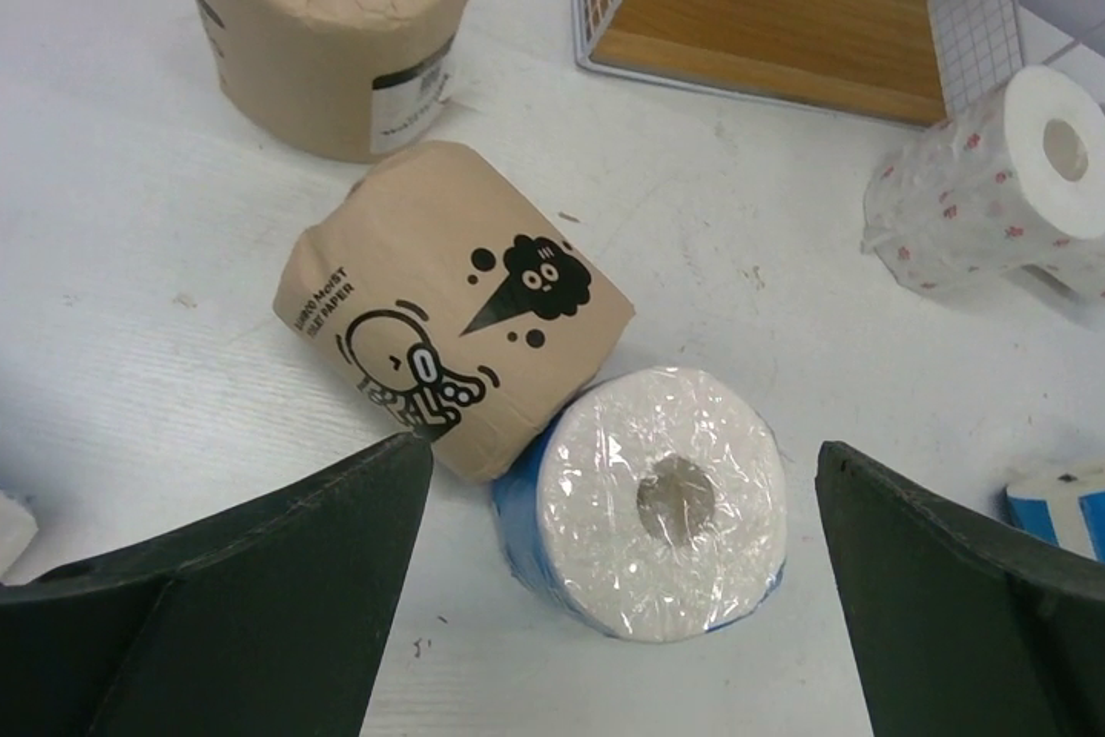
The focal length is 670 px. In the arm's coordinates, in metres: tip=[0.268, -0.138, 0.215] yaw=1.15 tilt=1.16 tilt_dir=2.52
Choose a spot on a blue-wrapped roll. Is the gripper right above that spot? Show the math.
Blue-wrapped roll: pixel (656, 499)
Spot straight below the gripper: (464, 497)
Offset right in the picture ~ 0.058 m
Offset up in the picture ~ -0.004 m
Picture right, in the arm's axes = (cos(yaw), sin(yaw)) = (cos(1.15), sin(1.15)) = (0.408, 0.913)
Picture up, in the arm's axes = (-sin(yaw), cos(yaw)) = (-0.913, 0.408)
Move = offset right * picture right + offset up * picture up = 0.058 * (0.408, 0.913) + (-0.004) * (-0.913, 0.408) = (0.027, 0.051) m
Target = tip + move = (0.268, -0.138) + (0.027, 0.051) = (0.295, -0.087) m
Length of the move = sqrt(0.027**2 + 0.051**2) = 0.058 m
Lined up (within 0.02 m)? 0.058 >= 0.02, so no
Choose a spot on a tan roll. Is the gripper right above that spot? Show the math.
Tan roll: pixel (448, 315)
Spot straight below the gripper: (464, 497)
Offset right in the picture ~ -0.026 m
Offset up in the picture ~ 0.062 m
Picture right, in the arm's axes = (cos(yaw), sin(yaw)) = (cos(1.15), sin(1.15)) = (0.408, 0.913)
Picture up, in the arm's axes = (-sin(yaw), cos(yaw)) = (-0.913, 0.408)
Move = offset right * picture right + offset up * picture up = -0.026 * (0.408, 0.913) + 0.062 * (-0.913, 0.408) = (-0.067, 0.002) m
Target = tip + move = (0.268, -0.138) + (-0.067, 0.002) = (0.201, -0.136) m
Length of the move = sqrt((-0.067)**2 + 0.002**2) = 0.067 m
Lined up (within 0.02 m)? 0.067 >= 0.02, so no
